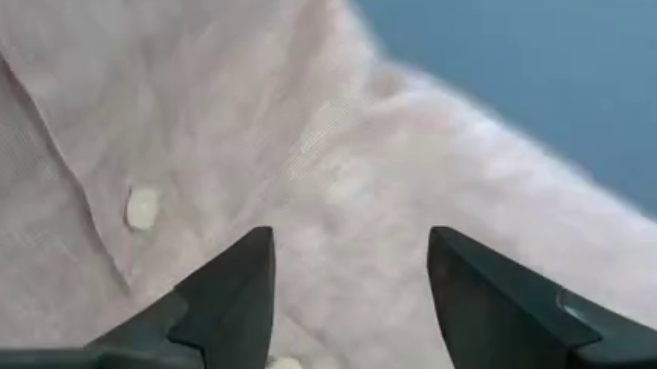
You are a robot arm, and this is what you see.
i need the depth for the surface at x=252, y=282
Approximately 8.1 centimeters.
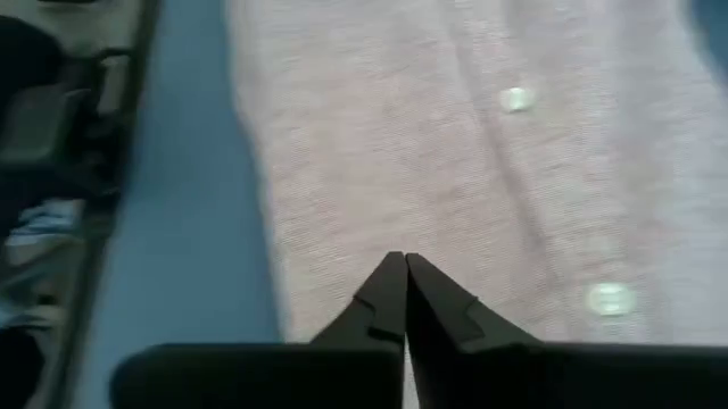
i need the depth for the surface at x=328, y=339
Approximately 6.0 centimeters.
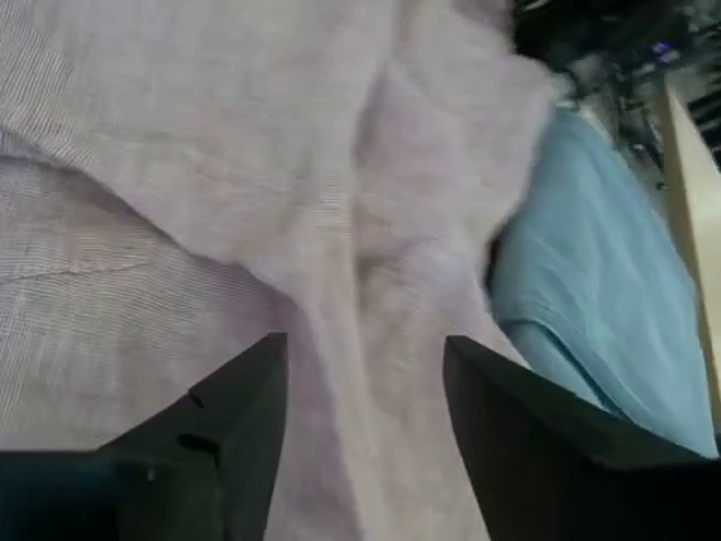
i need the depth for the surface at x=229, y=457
Approximately 6.3 centimeters.
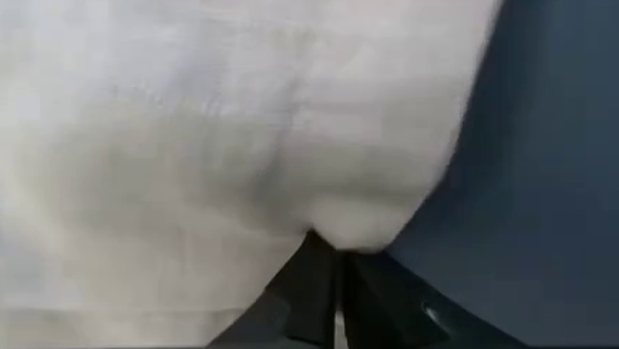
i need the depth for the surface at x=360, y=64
Approximately 10.1 centimeters.
